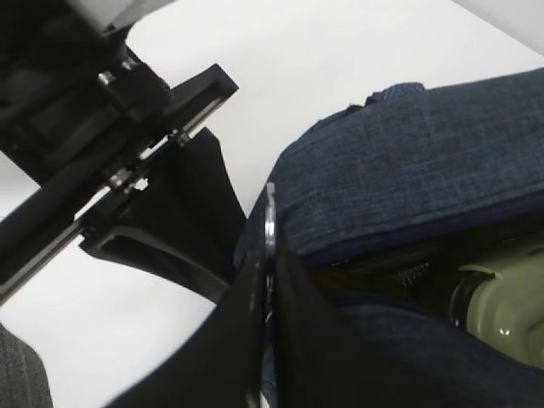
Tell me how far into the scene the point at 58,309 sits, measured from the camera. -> 316 millimetres
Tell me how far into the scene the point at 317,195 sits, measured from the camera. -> 144 millimetres
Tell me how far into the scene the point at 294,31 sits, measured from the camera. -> 556 millimetres
